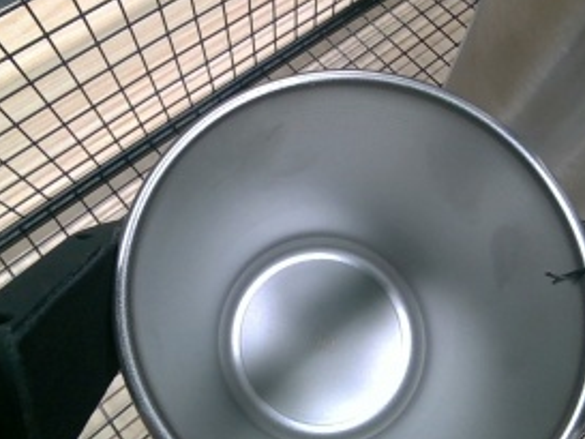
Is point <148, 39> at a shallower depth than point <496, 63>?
nope
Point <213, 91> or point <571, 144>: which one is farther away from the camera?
point <213, 91>
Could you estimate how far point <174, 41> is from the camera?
243 millimetres
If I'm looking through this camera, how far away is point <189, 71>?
214 millimetres
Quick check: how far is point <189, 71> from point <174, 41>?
40 millimetres
